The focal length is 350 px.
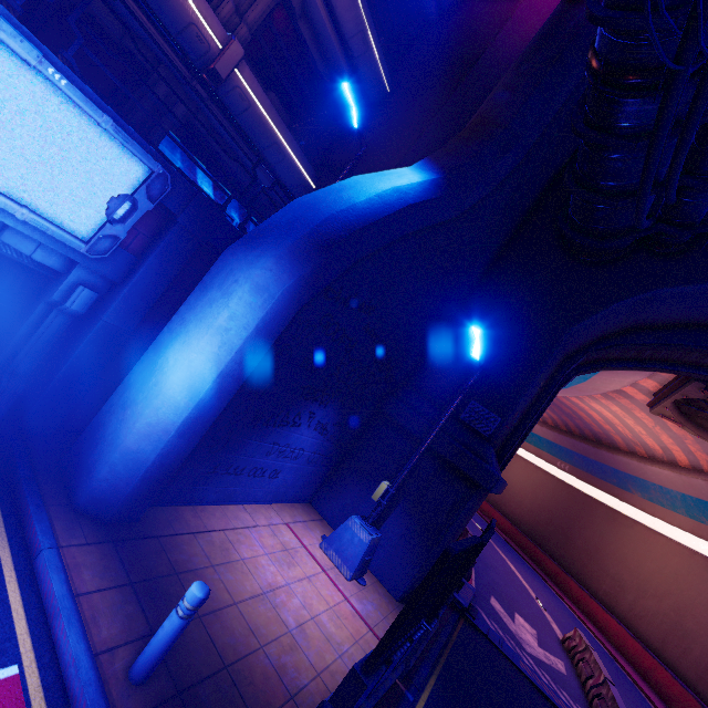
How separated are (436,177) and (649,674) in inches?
1085

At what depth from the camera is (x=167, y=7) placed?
8141 mm

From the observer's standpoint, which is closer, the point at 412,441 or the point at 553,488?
the point at 412,441

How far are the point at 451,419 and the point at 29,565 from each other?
8743mm

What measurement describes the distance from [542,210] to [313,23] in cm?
942

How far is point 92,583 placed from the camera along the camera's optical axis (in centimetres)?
417

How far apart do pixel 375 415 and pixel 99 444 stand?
690cm

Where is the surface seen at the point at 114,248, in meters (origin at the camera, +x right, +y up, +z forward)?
(-3.37, 1.49, 4.98)

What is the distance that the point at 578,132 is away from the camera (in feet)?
22.9

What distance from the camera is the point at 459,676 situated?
790 centimetres

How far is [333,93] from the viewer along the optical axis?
13094 mm

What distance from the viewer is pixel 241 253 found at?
541cm

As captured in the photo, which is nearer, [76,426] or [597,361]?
[76,426]

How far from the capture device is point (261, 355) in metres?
5.56

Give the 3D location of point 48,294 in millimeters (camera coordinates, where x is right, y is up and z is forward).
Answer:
(-4597, 889, 5320)

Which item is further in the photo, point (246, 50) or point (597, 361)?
point (597, 361)

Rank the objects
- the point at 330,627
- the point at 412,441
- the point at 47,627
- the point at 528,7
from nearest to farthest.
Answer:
the point at 47,627
the point at 330,627
the point at 412,441
the point at 528,7

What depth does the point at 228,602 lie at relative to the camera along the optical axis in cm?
523

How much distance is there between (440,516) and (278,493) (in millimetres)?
4097

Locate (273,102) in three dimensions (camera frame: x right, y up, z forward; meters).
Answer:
(-2.63, 8.24, 11.59)

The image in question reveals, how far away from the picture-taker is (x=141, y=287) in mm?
5648

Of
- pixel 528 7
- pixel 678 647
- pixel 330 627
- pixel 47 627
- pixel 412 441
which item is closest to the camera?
pixel 47 627

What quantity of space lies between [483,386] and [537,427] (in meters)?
31.7
